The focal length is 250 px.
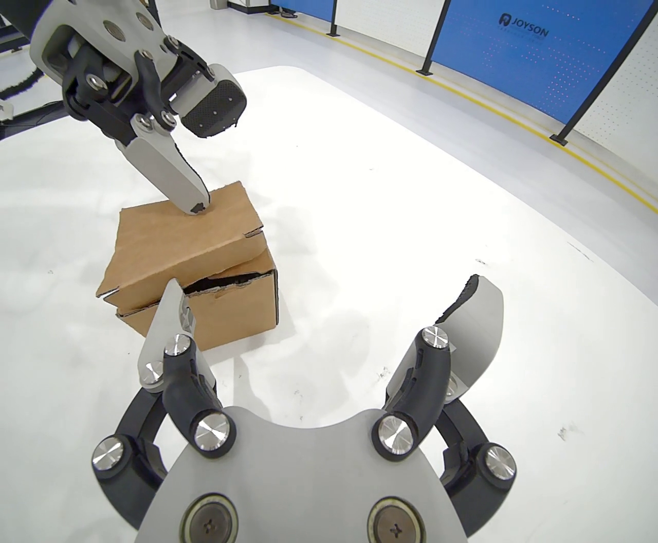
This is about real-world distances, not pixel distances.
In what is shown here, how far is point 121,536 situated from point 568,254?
0.474m

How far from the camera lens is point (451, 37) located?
1907mm

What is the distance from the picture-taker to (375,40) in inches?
92.98

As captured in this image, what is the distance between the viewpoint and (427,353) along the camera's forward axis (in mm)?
73

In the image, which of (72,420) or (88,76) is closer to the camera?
(88,76)

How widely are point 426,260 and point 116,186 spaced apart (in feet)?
1.197

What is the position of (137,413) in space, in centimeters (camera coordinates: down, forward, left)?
(4.4, 7.6, 5.3)

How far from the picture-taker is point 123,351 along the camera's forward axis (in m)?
0.192

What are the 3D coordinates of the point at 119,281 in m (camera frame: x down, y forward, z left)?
(0.005, 0.125, 0.096)

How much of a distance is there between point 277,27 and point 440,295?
381.9 cm

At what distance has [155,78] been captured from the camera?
0.404ft

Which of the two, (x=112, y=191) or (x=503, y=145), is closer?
(x=112, y=191)

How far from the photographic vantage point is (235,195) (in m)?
0.161

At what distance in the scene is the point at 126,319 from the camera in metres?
0.136

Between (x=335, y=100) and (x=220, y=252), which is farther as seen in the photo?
(x=335, y=100)

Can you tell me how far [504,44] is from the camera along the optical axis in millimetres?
1661

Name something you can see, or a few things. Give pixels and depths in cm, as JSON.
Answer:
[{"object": "carton", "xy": [215, 303], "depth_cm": 15.3}]

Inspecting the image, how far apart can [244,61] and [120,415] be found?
2708 millimetres
